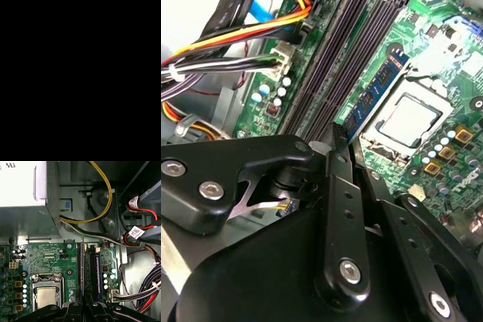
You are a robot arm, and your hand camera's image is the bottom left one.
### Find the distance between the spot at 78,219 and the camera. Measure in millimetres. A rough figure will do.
245 mm.

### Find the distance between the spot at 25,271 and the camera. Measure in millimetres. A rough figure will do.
215 mm.

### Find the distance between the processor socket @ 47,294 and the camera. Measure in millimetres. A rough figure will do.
208 mm.

